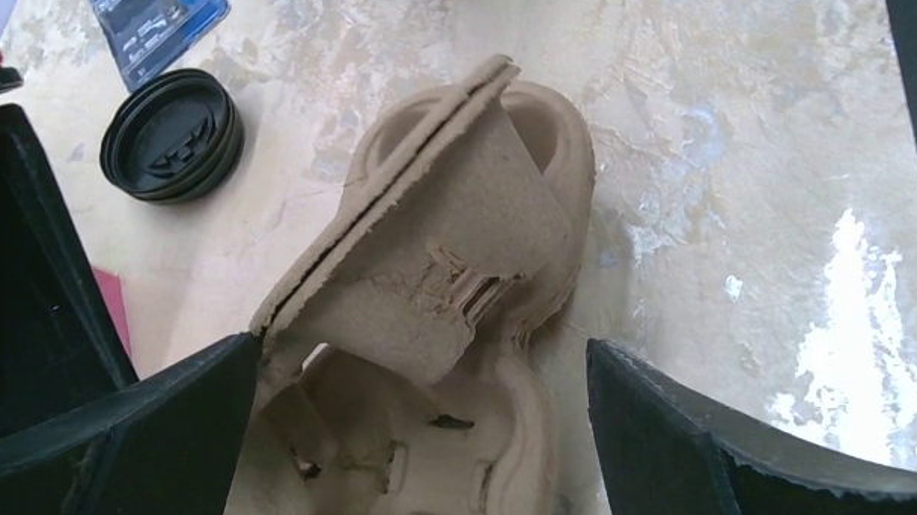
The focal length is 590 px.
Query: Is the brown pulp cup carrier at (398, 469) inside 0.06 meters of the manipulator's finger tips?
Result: No.
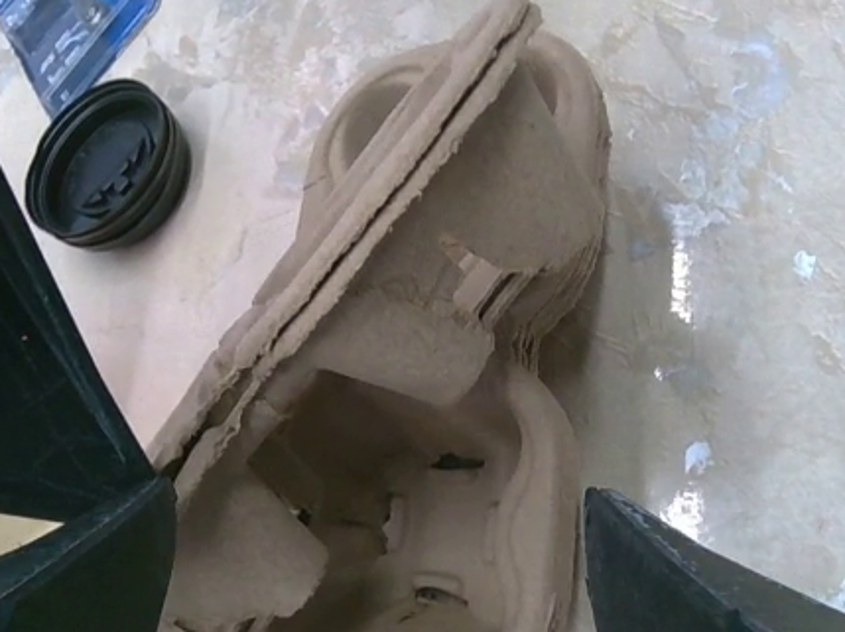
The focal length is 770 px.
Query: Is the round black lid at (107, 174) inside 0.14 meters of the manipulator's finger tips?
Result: No.
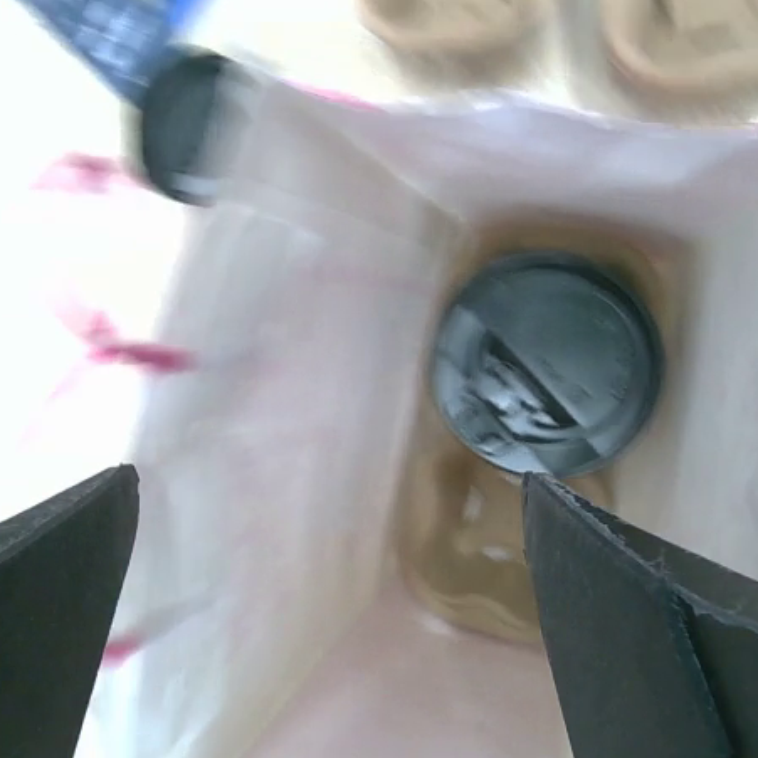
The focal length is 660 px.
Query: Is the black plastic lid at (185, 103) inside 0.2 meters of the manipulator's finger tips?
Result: No.
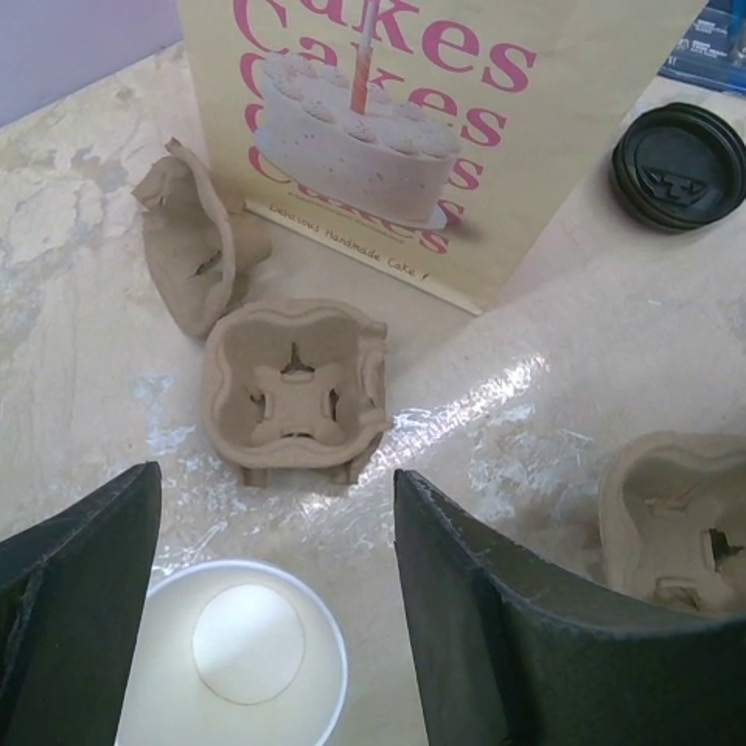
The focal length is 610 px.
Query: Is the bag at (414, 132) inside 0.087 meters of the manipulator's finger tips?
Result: No.
